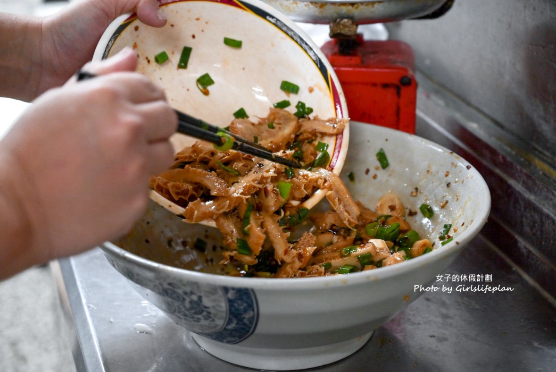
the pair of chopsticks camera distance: 53.5 cm
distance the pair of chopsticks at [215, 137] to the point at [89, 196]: 11.2 cm
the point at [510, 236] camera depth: 72.5 cm
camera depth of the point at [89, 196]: 45.1 cm
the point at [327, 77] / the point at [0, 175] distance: 32.6 cm
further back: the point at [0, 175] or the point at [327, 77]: the point at [327, 77]
